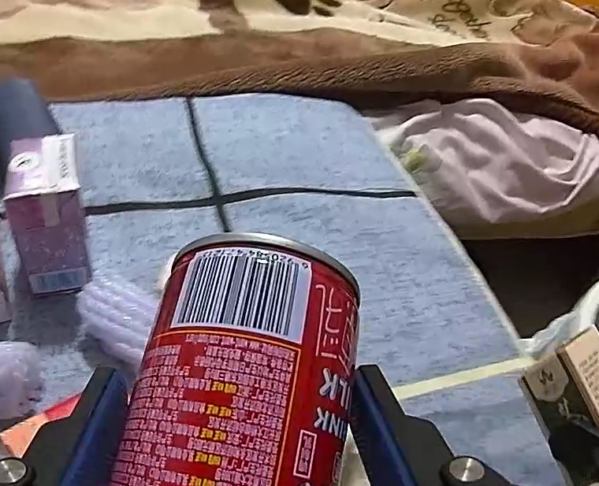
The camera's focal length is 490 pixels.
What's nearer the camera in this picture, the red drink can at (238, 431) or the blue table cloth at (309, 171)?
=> The red drink can.
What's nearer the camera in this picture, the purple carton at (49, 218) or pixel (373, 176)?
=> The purple carton at (49, 218).
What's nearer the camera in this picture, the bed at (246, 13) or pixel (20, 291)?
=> Pixel (20, 291).
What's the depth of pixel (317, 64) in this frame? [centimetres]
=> 53.3 centimetres.
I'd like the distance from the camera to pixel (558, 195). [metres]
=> 0.663 metres.
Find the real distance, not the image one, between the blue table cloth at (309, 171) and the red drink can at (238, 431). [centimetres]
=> 28.4 centimetres.
